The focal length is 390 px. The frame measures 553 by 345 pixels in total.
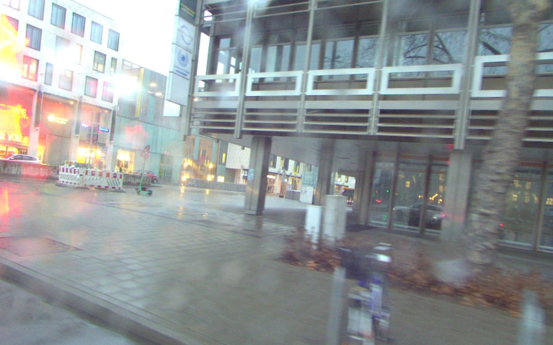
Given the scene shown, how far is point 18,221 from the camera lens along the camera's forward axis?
8256mm

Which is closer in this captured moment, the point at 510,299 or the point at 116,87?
the point at 510,299

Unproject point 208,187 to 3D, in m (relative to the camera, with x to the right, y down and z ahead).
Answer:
(-10.72, 2.31, 60.96)

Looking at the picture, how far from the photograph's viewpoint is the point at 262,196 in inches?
623

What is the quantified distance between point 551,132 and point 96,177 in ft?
66.6

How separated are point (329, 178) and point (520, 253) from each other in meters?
11.3

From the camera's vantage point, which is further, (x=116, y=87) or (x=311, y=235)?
(x=116, y=87)

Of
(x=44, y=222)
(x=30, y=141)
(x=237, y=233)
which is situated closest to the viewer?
(x=44, y=222)

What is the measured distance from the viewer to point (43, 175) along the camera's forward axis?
27119 millimetres

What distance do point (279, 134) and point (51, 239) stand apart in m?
9.31

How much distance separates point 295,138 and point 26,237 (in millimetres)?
9853

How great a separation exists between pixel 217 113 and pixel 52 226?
26.4 feet

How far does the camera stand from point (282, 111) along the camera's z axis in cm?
1492

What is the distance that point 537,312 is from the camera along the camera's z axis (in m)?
5.55

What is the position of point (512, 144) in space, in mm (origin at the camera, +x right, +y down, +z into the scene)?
(4095, -470, 6830)

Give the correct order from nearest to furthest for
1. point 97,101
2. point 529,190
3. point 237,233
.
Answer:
point 237,233 → point 529,190 → point 97,101

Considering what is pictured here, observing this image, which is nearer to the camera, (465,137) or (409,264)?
(409,264)

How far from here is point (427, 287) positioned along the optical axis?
6.51m

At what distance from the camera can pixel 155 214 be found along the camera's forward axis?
12.7m

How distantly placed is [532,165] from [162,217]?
12719 millimetres

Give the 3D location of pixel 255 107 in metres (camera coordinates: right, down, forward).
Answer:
(-0.76, -2.26, 14.24)

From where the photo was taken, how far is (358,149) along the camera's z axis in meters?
16.2

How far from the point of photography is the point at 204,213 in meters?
14.7
